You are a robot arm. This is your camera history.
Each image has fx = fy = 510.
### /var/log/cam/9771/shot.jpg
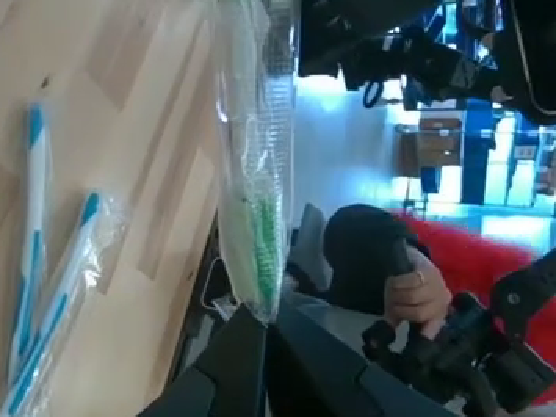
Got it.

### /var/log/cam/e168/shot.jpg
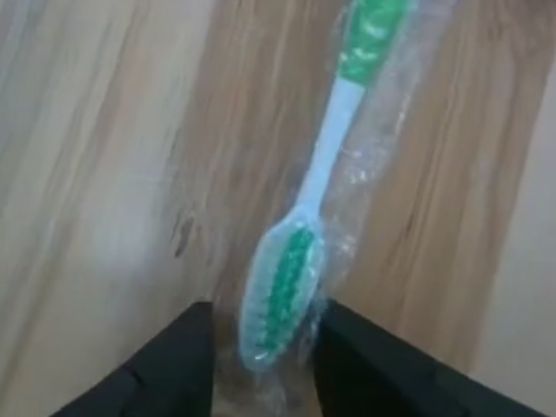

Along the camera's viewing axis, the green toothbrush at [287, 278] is 92 millimetres out.
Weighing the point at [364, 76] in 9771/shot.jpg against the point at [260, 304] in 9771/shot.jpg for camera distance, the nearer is the point at [260, 304] in 9771/shot.jpg.
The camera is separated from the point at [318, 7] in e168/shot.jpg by 111 millimetres.
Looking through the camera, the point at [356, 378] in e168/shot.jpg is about 81 millimetres away.
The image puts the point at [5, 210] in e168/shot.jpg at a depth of 102 millimetres.
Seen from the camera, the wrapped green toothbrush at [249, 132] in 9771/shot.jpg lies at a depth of 98 millimetres.
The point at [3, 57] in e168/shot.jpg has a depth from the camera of 107 millimetres.
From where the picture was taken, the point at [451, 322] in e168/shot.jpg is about 103 millimetres away.
